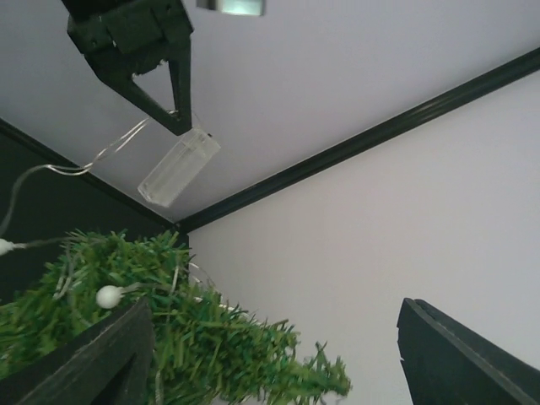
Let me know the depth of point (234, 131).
Point (234, 131) lies at roughly 68.2 cm from the camera.
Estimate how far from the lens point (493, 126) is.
From the lens, point (493, 126) is about 61.1 cm away.
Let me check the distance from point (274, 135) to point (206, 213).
Point (274, 135) and point (206, 213) sit about 29.0 cm from each other.
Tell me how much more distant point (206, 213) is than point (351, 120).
Along the depth axis, point (206, 213) lies beyond point (351, 120) by 16.4 cm.
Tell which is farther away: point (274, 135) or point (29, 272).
Of the pair point (274, 135) and point (29, 272), the one farther out is point (274, 135).
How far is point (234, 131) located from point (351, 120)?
The vector from point (234, 131) to point (351, 120) has a length of 24.9 cm.
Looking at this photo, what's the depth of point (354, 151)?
Point (354, 151) has a depth from the camera of 73.2 cm.
